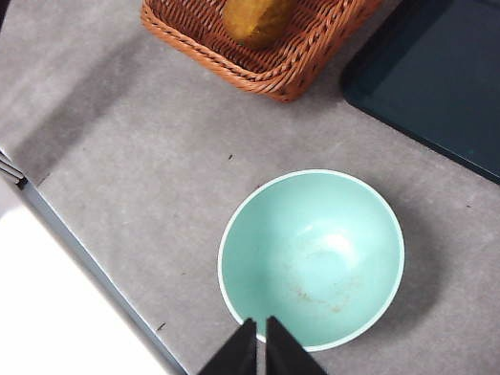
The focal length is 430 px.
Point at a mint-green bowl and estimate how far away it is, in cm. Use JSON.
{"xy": [312, 255], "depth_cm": 32.8}
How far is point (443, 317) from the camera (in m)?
0.286
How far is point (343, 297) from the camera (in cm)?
30.8
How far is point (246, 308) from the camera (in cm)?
28.7
